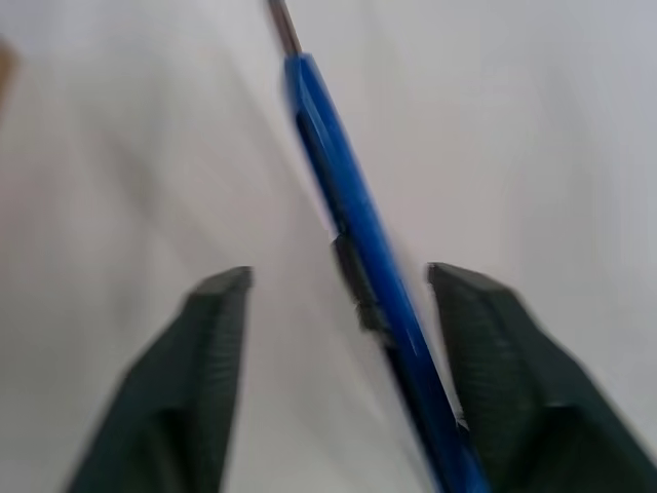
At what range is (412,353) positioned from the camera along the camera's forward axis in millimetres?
89

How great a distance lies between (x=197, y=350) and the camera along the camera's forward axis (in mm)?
66

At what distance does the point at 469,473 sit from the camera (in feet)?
0.28

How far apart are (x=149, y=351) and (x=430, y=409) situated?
0.195ft

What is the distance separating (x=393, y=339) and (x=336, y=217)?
0.106 feet

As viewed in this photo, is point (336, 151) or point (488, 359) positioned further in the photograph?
point (336, 151)

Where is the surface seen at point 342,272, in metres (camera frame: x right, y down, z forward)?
(0.005, 0.007, 0.100)

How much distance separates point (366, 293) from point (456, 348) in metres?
0.02

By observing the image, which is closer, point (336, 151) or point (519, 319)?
point (519, 319)

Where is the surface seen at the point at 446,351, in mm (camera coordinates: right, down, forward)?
(28, 24, 93)

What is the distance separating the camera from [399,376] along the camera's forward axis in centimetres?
9.6

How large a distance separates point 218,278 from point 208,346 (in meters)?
0.03

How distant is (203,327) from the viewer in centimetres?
7.0

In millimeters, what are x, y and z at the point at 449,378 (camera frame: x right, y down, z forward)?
(28, 29, 89)

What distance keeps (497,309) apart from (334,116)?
6.3cm

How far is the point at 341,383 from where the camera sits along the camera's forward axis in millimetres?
112

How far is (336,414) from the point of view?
112 millimetres

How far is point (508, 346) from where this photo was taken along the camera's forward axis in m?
0.07

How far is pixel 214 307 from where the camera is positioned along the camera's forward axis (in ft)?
0.24
